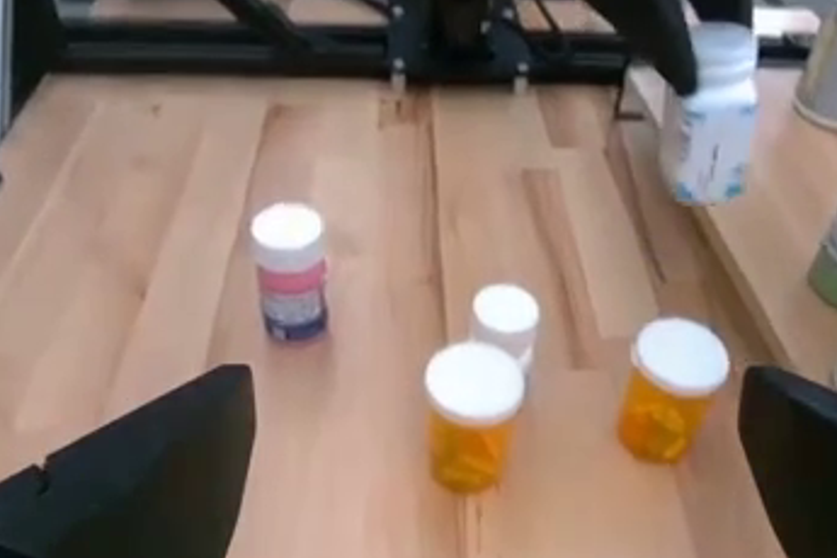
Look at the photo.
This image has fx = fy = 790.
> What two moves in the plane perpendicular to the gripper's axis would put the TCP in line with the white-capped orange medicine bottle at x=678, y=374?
right by 4.1 inches, then down by 4.9 inches
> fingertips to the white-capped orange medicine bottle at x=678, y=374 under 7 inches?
no
